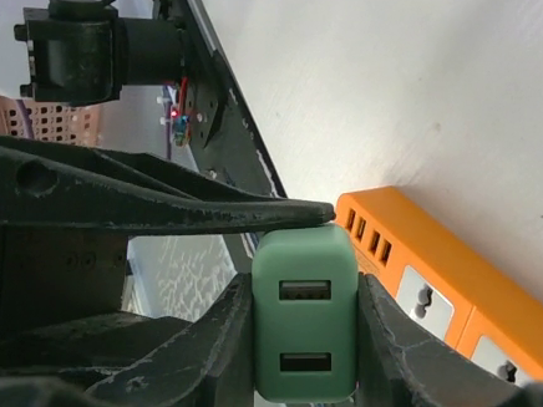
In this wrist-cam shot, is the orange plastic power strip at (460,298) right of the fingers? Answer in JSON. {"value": true}
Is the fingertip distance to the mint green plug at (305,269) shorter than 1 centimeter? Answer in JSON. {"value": false}
